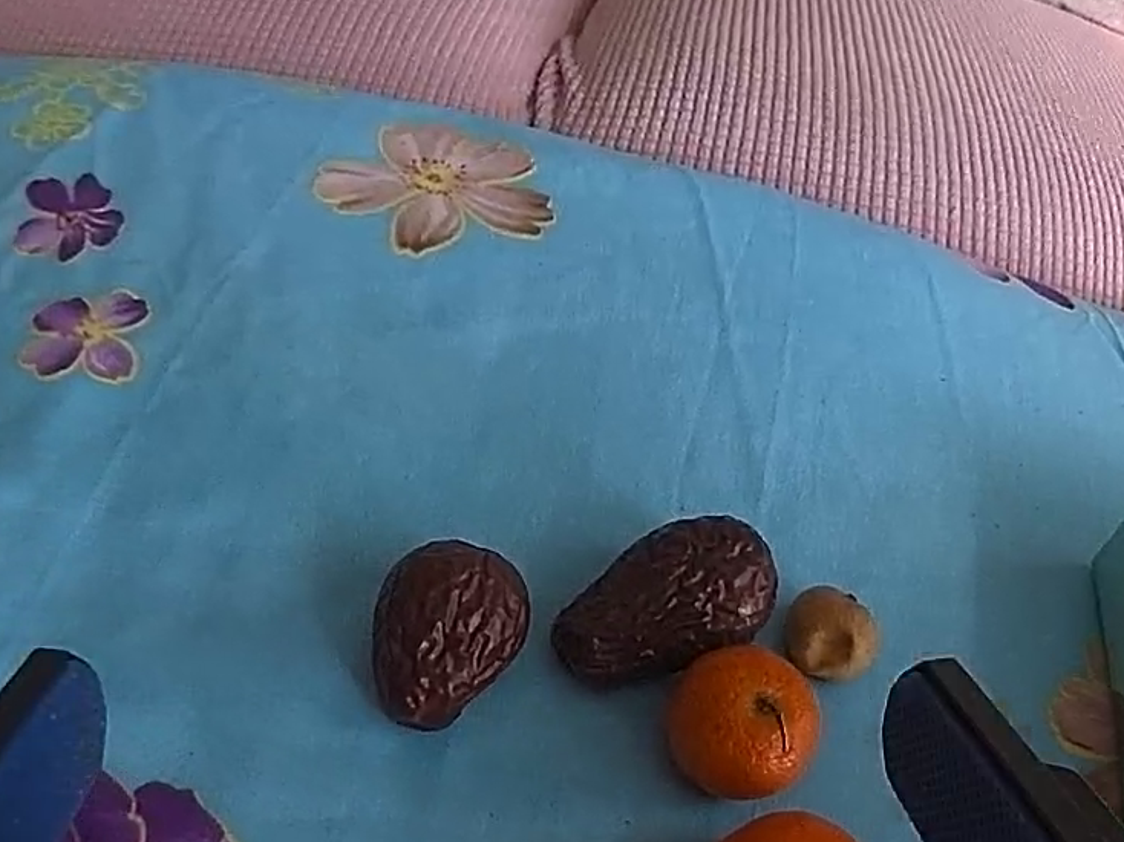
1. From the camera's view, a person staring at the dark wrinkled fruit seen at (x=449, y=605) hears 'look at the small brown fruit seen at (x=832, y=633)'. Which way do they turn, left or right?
right
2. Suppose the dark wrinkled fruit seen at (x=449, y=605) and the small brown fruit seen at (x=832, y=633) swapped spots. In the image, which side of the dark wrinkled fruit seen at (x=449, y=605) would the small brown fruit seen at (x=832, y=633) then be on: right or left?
left
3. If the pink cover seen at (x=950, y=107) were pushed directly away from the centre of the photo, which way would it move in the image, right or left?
right
